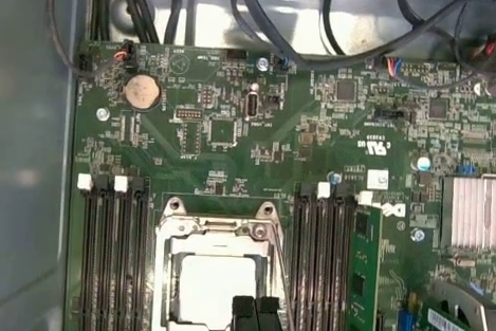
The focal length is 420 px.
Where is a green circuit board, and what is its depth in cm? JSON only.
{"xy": [215, 128], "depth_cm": 25.4}
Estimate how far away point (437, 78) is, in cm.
25.8
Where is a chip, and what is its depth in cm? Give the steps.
Position in the image: (215, 284)
Edges: (179, 291), (250, 295)
Size in pixels = sqrt((250 - 179)^2 + (295 - 291)^2) = 71 px
Real size: about 4.2 cm
Distance from the camera = focal length * real size / size in pixels = 420 * 4.2 / 71 = 24.8 cm
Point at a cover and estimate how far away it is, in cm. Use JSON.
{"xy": [215, 231], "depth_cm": 24.6}
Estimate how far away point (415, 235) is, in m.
0.254
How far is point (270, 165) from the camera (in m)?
0.254
